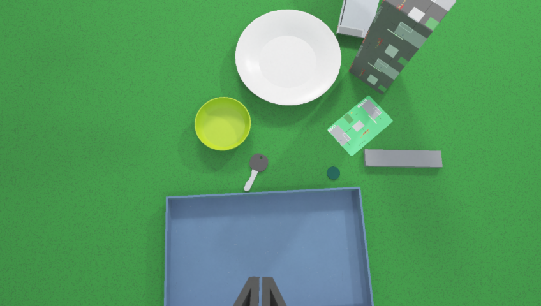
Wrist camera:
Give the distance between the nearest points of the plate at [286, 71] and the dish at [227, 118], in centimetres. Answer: 2.4 cm
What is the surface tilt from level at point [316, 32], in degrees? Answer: 29 degrees
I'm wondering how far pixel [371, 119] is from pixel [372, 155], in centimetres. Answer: 5.7 cm
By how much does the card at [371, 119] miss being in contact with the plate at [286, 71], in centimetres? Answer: 4.6 cm
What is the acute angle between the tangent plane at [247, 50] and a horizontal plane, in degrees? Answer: 29 degrees
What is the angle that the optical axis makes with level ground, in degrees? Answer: 76 degrees
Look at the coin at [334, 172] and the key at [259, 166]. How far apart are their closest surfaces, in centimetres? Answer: 8.5 cm
